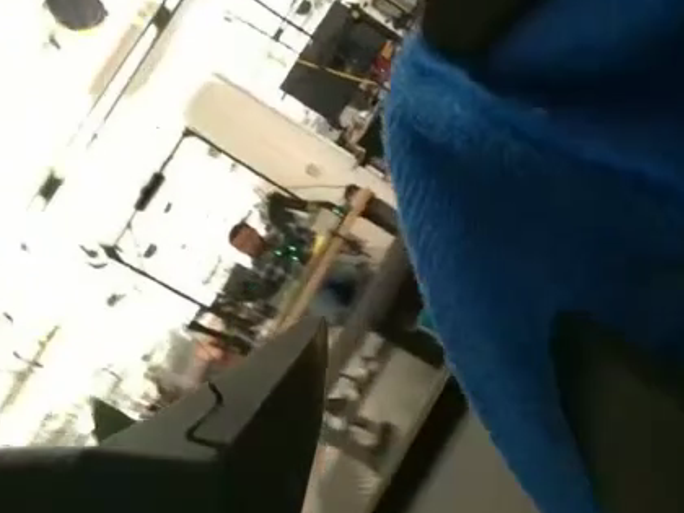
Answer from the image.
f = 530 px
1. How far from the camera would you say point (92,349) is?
About 417.0 centimeters.
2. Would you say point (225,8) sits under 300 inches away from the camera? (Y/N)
Y.
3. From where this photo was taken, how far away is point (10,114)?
The camera is 395.5 centimeters from point (10,114).
